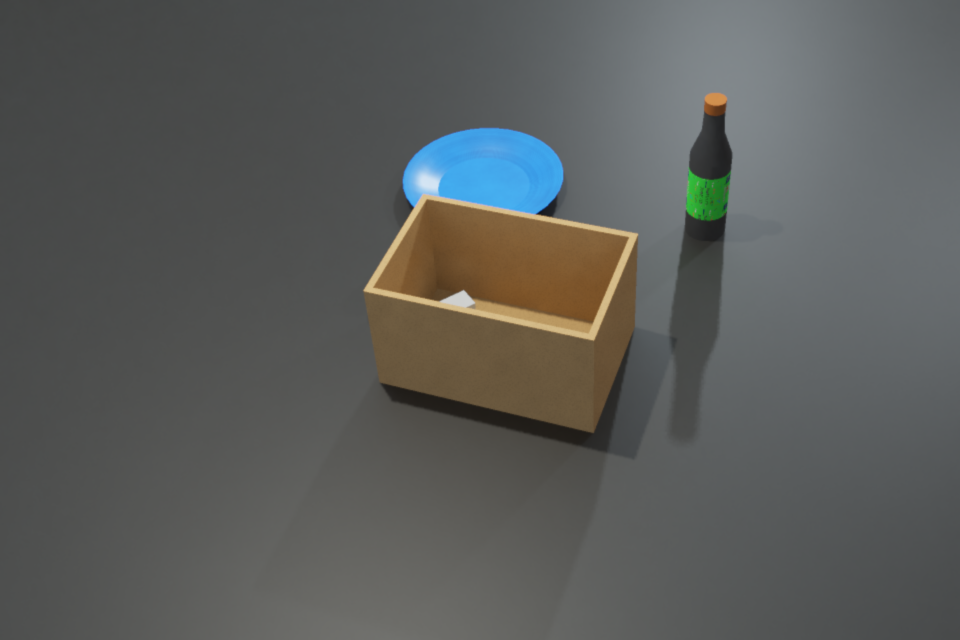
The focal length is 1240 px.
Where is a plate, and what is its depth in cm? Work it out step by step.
Pixel: (486, 170)
Edge pixels: (408, 164), (562, 173)
Apparent span = √((562 − 408)² + (173 − 164)²) = 154 px
Actual span ≈ 24.5 cm
Depth = focal length × actual span / apparent span = 1240 × 24.5 / 154 = 197.3 cm
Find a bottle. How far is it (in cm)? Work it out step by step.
Pixel: (709, 174)
Edge pixels: (689, 164), (730, 169)
Apparent span = √((730 − 689)² + (169 − 164)²) = 41 px
Actual span ≈ 5.7 cm
Depth = focal length × actual span / apparent span = 1240 × 5.7 / 41 = 172.4 cm
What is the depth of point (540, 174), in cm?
196.0
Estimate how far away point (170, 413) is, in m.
1.662
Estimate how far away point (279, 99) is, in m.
2.171
